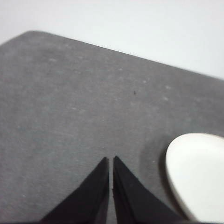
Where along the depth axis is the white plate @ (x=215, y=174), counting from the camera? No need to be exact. 12 inches
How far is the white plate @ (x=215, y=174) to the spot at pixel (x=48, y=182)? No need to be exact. 9 inches
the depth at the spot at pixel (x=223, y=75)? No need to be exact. 28 inches
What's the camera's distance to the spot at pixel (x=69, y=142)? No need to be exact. 12 inches
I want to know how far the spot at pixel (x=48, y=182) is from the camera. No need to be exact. 9 inches
